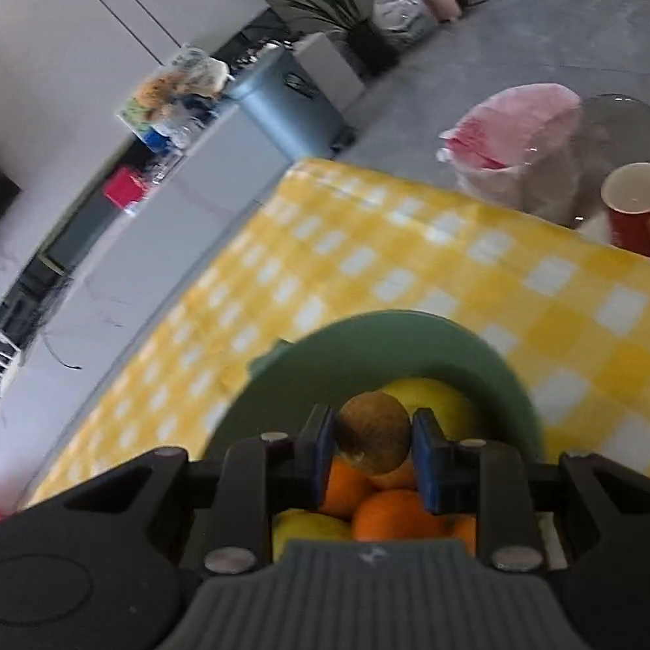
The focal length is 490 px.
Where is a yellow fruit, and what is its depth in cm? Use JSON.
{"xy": [459, 418], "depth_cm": 22.1}
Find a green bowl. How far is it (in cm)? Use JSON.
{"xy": [358, 354], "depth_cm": 26.2}
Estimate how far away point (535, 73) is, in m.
1.22
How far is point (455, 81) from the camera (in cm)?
145.0
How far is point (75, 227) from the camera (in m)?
1.65
